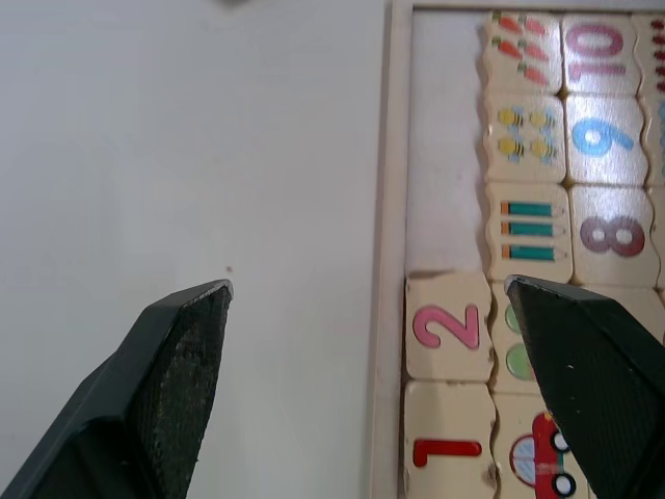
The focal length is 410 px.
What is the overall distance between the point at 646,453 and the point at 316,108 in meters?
0.14

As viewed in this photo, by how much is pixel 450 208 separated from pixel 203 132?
0.10 m

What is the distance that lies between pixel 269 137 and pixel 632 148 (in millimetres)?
133

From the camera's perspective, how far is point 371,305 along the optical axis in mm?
141

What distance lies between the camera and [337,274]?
0.14 metres

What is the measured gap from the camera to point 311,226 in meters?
0.15

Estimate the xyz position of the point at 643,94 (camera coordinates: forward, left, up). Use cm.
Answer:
(15.1, -11.6, 5.8)

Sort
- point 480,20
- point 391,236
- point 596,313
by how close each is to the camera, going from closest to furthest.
point 596,313, point 391,236, point 480,20

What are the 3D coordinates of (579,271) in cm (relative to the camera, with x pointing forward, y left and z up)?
(13.8, -8.3, -0.8)

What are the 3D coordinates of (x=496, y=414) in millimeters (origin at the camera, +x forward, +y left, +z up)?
(129, -52, -52)

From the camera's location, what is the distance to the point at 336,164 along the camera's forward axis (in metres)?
0.15

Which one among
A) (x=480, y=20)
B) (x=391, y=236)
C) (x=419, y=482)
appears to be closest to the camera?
(x=419, y=482)

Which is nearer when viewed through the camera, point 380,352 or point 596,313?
point 596,313

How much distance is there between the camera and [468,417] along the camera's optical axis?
0.13 metres

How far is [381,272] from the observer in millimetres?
143

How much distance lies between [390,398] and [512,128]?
10.6cm

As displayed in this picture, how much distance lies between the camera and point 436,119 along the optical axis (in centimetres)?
15.6

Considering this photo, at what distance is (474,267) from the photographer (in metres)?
0.14

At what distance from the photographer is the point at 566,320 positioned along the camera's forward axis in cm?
7.8

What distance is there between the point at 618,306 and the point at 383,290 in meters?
0.08

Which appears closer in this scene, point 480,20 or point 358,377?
point 358,377

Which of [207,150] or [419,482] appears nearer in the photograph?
[419,482]
